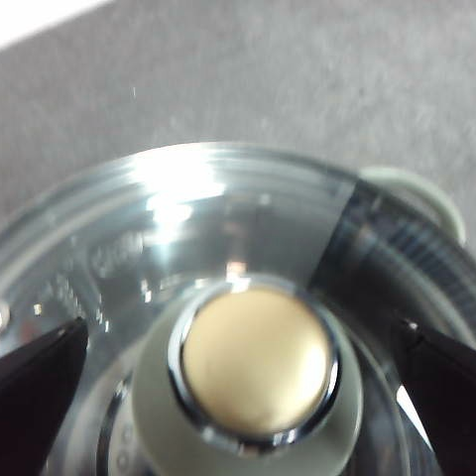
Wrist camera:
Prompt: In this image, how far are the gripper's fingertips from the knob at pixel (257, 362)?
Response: 1.6 cm

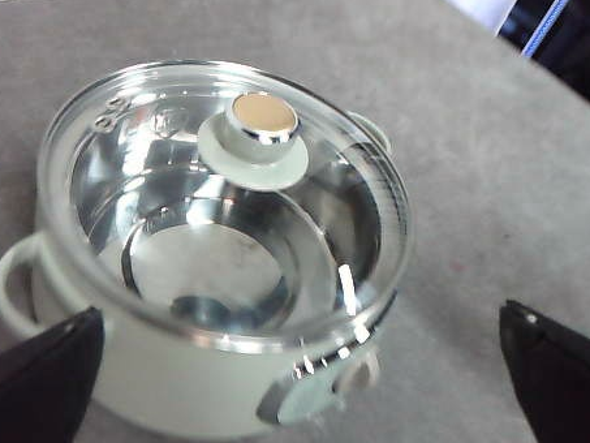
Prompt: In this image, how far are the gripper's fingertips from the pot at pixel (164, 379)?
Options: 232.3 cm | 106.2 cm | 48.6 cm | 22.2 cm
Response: 22.2 cm

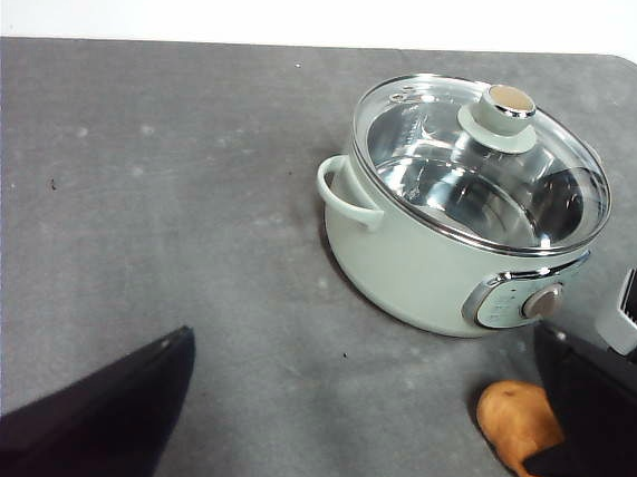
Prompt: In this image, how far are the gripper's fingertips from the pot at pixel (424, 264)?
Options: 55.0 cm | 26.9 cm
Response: 26.9 cm

